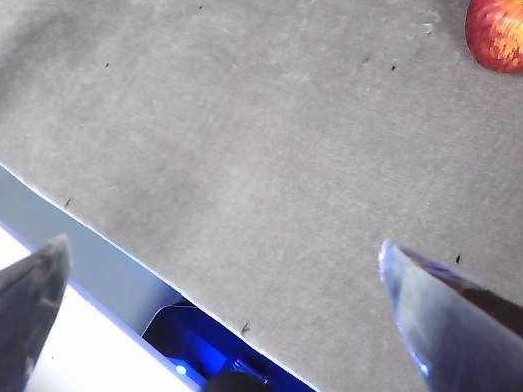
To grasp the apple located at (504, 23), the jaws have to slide right.
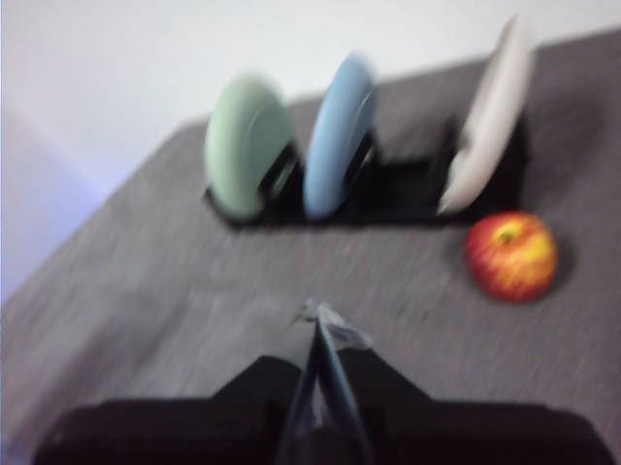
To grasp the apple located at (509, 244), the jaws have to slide right.
